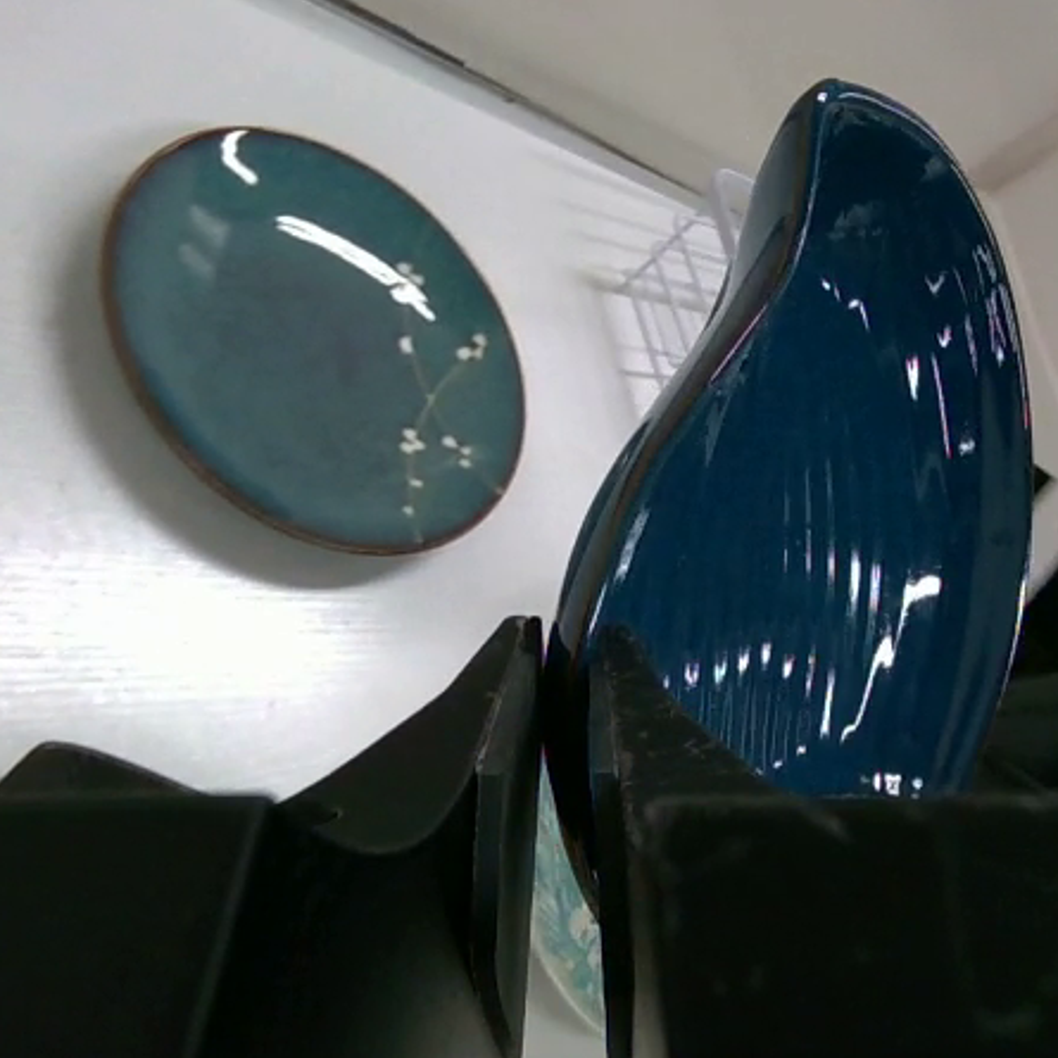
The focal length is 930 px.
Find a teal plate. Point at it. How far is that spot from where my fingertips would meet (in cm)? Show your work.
Where the fingertips would meet: pixel (566, 635), depth ≈ 14.9 cm
Teal plate: pixel (315, 343), depth ≈ 44.2 cm
Ahead = object depth − fingertip depth = 44.2 − 14.9 = 29.3 cm
Right of the fingertips ≈ -13.2 cm
Down from the fingertips ≈ -10.7 cm
Total distance = √(ahead² + right² + down²) = √(29.3² + (-13.2)² + (-10.7)²) = 33.9 cm
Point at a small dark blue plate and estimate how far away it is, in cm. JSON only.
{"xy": [835, 498], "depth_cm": 19.1}
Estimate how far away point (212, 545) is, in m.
0.38
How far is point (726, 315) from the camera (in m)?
0.15
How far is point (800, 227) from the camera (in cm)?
15.5
